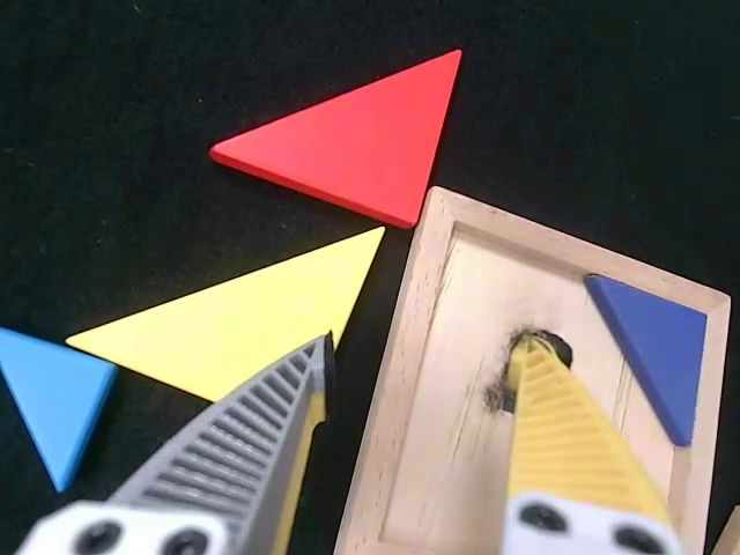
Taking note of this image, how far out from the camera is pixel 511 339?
6.77 inches

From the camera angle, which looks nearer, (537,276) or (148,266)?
(148,266)

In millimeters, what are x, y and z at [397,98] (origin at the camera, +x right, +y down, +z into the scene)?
(13, -56, 172)

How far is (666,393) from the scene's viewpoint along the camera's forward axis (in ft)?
0.576

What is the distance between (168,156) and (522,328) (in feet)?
0.409

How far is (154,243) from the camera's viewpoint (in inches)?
6.10

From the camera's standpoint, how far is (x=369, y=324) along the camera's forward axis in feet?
0.540

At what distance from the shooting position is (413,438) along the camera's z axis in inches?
6.26

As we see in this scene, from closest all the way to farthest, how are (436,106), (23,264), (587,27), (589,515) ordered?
(589,515)
(23,264)
(436,106)
(587,27)

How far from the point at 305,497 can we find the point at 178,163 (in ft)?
0.348

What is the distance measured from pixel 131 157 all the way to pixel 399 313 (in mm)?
94

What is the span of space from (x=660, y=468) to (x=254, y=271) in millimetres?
149

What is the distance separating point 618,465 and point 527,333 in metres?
0.084

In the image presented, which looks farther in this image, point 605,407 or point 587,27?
point 587,27

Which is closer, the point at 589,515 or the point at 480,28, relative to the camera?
the point at 589,515

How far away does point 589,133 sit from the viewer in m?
0.194

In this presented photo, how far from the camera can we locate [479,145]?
0.183m

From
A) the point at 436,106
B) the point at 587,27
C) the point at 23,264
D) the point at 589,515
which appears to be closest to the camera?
the point at 589,515

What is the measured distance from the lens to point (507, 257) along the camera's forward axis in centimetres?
17.6

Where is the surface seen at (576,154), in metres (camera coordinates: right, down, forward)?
(0.079, -0.042, 0.191)

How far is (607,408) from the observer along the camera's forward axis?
0.176 metres

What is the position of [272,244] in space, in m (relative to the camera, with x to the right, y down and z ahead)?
(-0.026, -0.008, 0.162)
